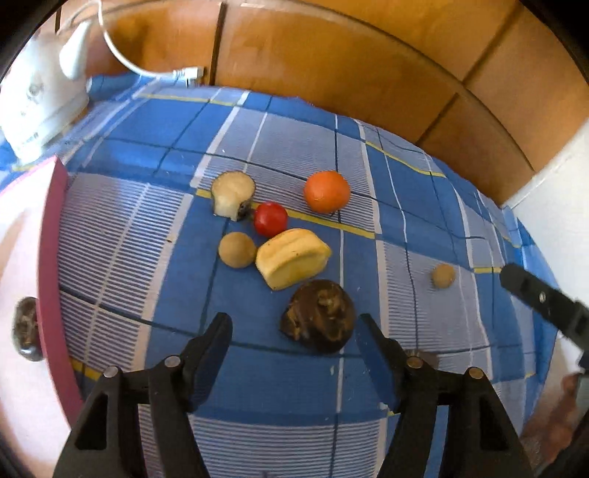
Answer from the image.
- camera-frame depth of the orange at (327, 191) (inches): 7
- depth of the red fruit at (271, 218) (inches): 6
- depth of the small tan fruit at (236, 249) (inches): 5
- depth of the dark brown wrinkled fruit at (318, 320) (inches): 5
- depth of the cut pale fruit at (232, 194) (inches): 6
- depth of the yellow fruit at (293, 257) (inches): 6
